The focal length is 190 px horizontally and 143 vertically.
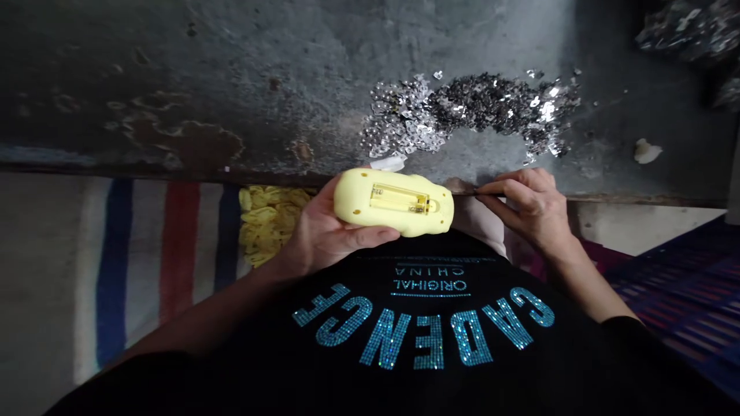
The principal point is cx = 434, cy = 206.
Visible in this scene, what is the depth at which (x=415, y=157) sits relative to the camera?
0.728ft

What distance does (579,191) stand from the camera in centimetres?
26.4

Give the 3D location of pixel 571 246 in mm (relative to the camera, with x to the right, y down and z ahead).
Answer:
(156, 60, 212)

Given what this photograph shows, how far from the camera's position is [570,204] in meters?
1.11

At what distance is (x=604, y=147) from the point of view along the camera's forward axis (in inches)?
10.53

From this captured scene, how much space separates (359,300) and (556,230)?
0.659 ft

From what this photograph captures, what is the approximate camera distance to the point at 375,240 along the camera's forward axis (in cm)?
13.5

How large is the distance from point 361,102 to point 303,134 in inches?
3.13

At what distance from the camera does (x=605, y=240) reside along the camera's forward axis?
3.714 ft

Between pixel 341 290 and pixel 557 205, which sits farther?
pixel 557 205

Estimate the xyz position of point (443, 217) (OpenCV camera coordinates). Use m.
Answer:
(0.010, 0.015, 0.183)

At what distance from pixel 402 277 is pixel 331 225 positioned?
84mm

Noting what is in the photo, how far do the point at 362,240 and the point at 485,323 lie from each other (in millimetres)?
119

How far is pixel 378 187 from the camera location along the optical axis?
141mm

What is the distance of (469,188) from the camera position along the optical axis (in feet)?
0.78

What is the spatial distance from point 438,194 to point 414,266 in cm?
9.5

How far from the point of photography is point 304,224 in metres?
0.15

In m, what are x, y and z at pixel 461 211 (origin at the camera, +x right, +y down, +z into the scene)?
(0.051, 0.014, 0.340)

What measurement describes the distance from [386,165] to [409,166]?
72 millimetres
